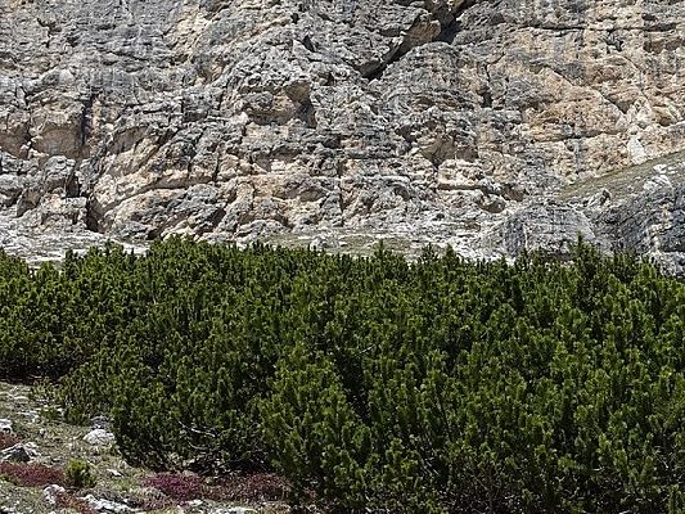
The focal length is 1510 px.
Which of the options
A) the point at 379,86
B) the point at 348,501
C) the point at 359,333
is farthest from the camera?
the point at 379,86

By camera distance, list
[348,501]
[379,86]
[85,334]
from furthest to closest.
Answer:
[379,86]
[85,334]
[348,501]

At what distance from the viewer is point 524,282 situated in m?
22.7

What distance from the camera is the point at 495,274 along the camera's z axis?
24.0m

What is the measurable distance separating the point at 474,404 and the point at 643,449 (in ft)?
6.53

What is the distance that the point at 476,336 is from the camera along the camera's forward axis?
1988cm

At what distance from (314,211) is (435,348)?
5233cm

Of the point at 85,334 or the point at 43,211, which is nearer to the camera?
the point at 85,334

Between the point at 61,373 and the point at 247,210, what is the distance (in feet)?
145

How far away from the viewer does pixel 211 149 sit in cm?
7429

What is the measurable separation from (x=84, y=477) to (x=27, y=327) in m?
10.0

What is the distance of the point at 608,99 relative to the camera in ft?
258

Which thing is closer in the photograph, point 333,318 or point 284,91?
point 333,318

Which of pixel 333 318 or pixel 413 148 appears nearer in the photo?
pixel 333 318

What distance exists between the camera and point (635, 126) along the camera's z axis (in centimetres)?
7747

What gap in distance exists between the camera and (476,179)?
7432 cm

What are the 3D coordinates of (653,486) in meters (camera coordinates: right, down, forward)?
(3.17, 2.38, 15.30)

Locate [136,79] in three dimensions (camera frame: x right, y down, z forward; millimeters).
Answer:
(-10130, -9101, 81357)

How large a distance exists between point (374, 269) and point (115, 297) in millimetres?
4636

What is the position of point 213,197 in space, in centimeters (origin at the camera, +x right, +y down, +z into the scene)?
(-568, -276, 7263)

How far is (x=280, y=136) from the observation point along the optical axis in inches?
2927

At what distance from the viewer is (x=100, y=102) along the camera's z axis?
80.2 meters

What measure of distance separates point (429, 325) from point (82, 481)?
16.7ft
